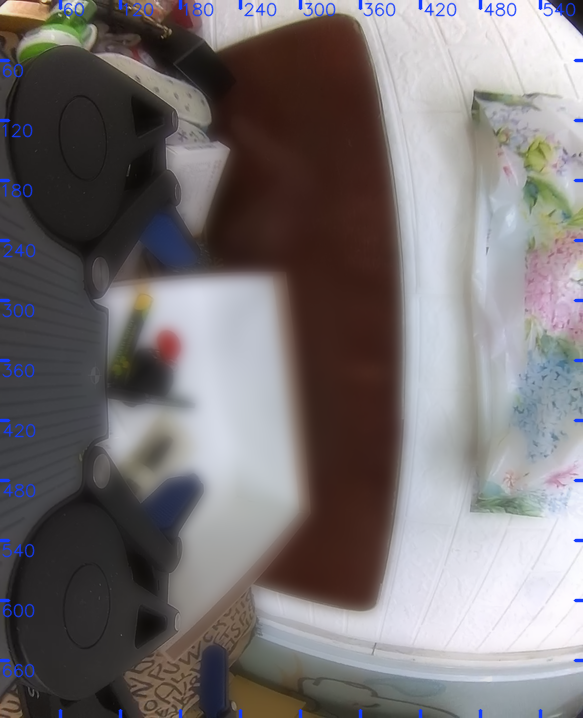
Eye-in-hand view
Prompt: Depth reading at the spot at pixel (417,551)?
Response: About 41.7 centimetres

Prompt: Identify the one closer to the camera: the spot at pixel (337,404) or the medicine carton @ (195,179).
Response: The medicine carton @ (195,179)

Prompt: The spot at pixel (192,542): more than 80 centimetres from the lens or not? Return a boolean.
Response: False

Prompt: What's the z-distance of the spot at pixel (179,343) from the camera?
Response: About 36.5 centimetres

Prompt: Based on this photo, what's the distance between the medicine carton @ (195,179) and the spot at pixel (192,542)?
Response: About 41.0 centimetres

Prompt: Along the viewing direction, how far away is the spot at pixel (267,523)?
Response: About 39.7 centimetres

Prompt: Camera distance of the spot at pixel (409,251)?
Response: About 31.2 centimetres

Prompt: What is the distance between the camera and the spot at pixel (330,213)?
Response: About 31.3 centimetres

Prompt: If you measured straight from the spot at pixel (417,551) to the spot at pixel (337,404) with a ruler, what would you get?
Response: About 27.7 centimetres

